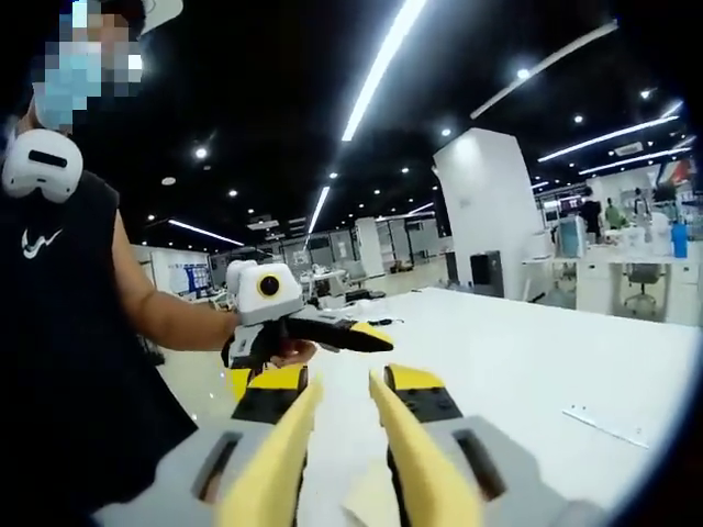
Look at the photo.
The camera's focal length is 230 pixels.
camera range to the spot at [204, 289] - 5440 mm
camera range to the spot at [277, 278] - 257 mm
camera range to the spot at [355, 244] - 5681 mm
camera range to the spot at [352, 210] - 5235 mm
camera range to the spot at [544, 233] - 1847 mm
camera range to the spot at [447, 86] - 1780 mm
